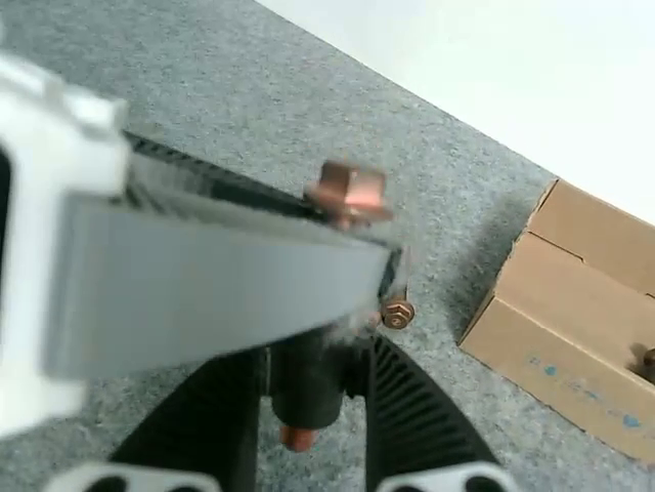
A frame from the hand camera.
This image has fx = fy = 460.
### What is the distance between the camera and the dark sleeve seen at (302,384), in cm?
11.3

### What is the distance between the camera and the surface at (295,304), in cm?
7.9

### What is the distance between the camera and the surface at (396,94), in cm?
50.1

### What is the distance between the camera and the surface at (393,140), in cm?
43.2

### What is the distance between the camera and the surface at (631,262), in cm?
34.4

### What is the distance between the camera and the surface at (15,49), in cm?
39.7

